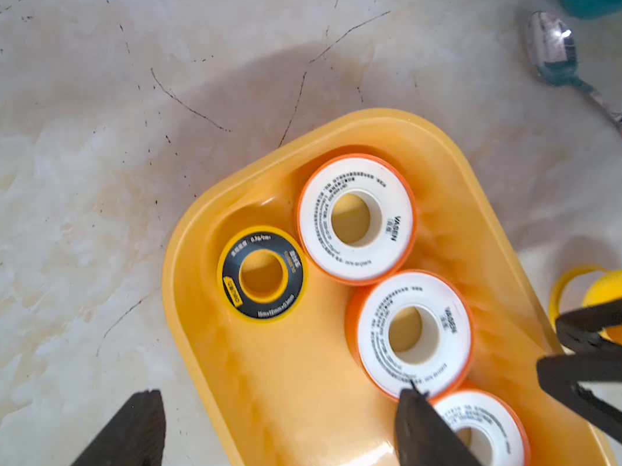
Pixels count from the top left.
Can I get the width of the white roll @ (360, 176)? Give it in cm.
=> 6.9 centimetres
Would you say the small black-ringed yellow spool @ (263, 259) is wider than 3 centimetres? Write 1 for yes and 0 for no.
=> 1
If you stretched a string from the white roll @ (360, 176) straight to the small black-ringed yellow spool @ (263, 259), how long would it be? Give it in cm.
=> 7.4 centimetres
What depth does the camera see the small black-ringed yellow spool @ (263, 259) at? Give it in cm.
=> 23.5 centimetres
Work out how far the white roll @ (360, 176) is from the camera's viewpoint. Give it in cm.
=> 23.0 centimetres
